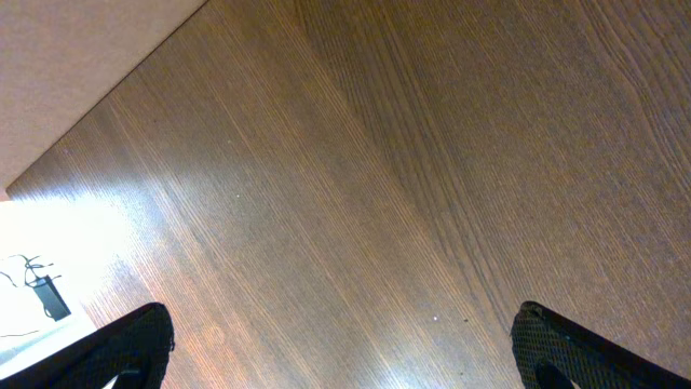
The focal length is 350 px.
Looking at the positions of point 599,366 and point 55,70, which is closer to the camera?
point 599,366

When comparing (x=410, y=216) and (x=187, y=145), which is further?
(x=187, y=145)

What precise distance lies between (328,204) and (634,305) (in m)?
0.255

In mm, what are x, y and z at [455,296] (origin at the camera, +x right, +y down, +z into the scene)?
(93, 86, 299)

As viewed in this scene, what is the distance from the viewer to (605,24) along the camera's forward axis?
245 mm

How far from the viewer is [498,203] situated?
28.0 cm

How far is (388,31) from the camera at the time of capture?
10.89 inches

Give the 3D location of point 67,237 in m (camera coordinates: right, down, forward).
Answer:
(-0.309, 0.046, 0.383)

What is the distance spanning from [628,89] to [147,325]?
1.041 feet

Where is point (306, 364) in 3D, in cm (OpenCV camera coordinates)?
(-4.0, 16.6, 34.3)

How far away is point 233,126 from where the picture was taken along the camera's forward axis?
1.046 ft

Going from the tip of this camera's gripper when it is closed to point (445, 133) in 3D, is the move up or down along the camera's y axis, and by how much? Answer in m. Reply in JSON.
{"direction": "up", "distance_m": 0.083}

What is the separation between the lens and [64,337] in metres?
0.406

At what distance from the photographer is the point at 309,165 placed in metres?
0.309

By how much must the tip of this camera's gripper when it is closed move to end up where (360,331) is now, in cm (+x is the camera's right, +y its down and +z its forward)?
(1.3, 9.2, 22.9)

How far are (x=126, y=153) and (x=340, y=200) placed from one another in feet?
0.734

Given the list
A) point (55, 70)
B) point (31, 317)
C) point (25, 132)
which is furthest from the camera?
point (31, 317)

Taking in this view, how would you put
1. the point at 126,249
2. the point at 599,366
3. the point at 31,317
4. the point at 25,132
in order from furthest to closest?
the point at 31,317
the point at 126,249
the point at 25,132
the point at 599,366

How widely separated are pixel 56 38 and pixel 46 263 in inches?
10.97

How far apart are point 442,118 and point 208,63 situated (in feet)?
0.693

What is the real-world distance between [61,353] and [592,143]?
0.313m

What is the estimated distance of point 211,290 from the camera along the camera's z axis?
353 mm

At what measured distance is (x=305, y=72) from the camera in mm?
296

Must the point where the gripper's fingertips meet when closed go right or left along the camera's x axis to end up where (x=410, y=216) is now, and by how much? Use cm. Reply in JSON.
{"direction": "right", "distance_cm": 5.5}

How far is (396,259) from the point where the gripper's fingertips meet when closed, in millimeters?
216

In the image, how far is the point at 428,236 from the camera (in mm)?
296

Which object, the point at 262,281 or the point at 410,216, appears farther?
the point at 262,281
